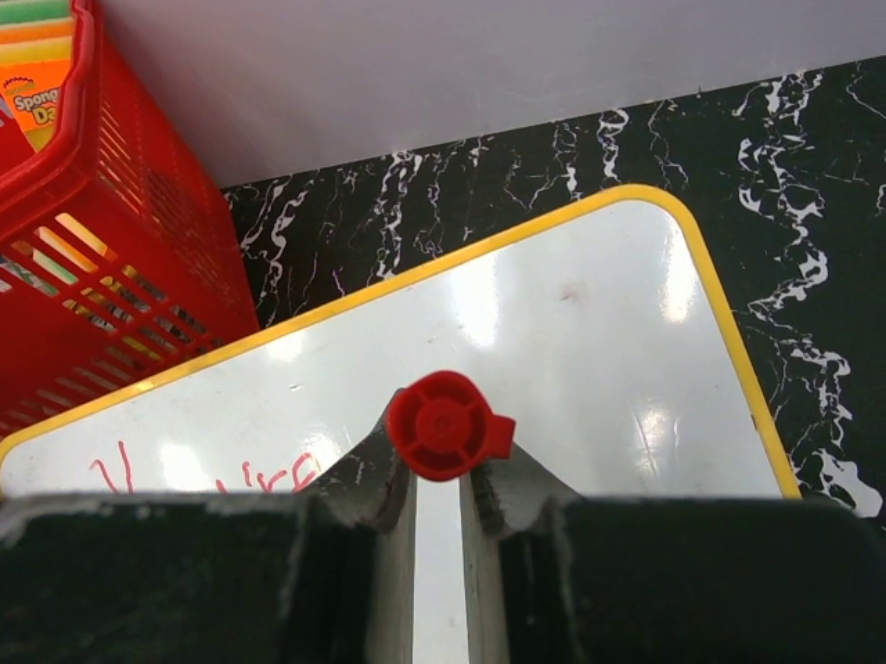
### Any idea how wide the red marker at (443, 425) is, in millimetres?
16 millimetres.

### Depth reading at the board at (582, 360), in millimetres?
213 millimetres.

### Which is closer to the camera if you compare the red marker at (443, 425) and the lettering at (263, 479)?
The red marker.

